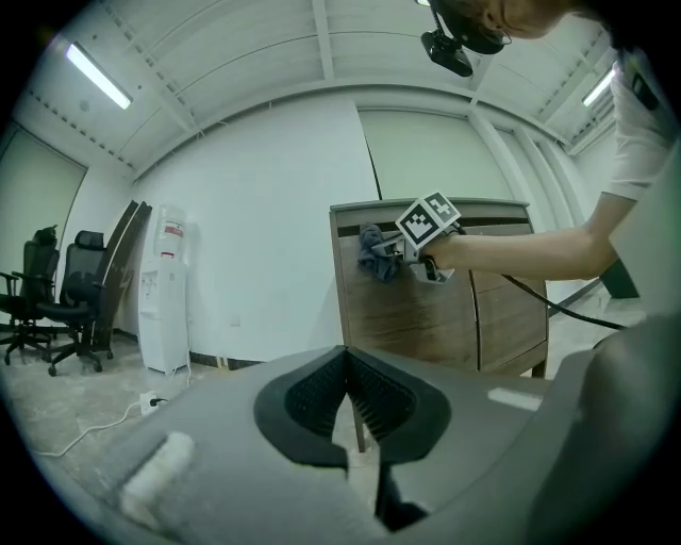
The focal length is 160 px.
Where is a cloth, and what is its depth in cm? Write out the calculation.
Pixel: (384, 265)
Endpoints: (359, 232), (391, 279)
Size in pixels = √((391 - 359)² + (279 - 232)²) = 57 px
Actual size ≈ 13.9 cm
Distance = focal length × actual size / size in pixels = 160 × 13.9 / 57 = 39.0 cm
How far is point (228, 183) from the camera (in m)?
1.10
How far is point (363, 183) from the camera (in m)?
1.02
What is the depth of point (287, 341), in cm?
89.8
